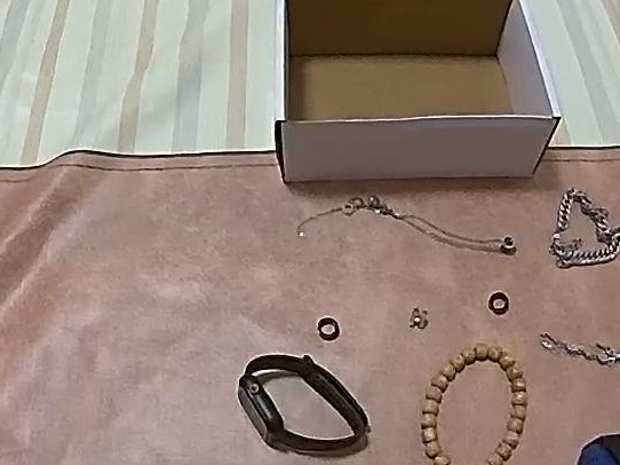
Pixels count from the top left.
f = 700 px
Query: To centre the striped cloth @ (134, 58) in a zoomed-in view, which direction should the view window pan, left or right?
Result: Left.
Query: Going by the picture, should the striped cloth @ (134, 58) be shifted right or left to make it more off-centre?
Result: Left.
